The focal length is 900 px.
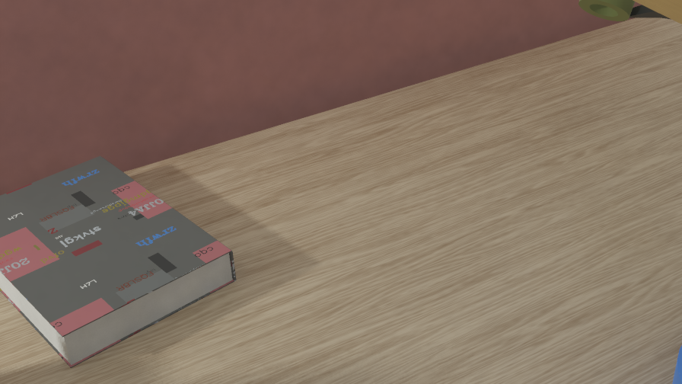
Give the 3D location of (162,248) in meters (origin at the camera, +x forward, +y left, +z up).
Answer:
(0.761, 0.151, -0.047)

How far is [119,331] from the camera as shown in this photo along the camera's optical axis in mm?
708

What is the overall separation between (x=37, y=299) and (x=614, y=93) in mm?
679

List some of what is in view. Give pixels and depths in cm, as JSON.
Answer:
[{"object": "book", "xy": [101, 258], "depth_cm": 75.2}]

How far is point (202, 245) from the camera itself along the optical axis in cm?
76.1

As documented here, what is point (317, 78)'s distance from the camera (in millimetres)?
1052

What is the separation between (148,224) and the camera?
0.792 m

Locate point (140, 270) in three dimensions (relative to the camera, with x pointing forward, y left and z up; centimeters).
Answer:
(73.5, 16.4, -6.4)

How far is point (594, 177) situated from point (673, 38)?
1.256 feet

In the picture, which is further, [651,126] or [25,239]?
[651,126]

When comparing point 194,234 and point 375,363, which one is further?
point 194,234

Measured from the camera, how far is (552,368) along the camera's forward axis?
2.181 ft

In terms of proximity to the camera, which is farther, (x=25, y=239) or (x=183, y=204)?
(x=183, y=204)

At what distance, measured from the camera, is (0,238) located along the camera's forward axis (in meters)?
0.784

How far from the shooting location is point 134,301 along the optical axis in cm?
70.6

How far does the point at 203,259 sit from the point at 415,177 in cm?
25.6

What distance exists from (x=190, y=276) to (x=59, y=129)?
0.279m

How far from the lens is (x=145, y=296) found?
0.712 meters
